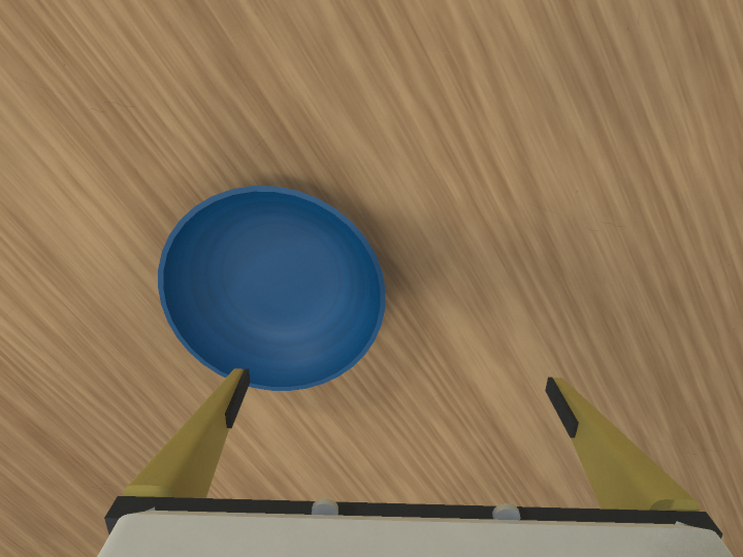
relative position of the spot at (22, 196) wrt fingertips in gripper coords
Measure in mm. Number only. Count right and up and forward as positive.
-213, 21, 147
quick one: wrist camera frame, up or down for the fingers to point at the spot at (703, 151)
up
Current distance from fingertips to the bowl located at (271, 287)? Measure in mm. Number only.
163
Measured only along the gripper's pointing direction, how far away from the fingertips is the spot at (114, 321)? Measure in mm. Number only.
147
